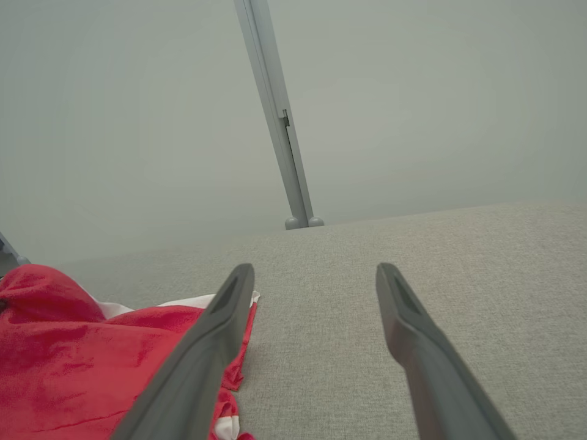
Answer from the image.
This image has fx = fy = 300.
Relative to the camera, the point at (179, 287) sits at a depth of 15.1 inches.
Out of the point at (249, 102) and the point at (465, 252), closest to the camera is the point at (465, 252).
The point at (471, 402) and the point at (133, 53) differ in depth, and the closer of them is the point at (471, 402).
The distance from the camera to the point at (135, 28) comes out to 25.6 inches.
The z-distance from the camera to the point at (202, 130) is 28.8 inches.
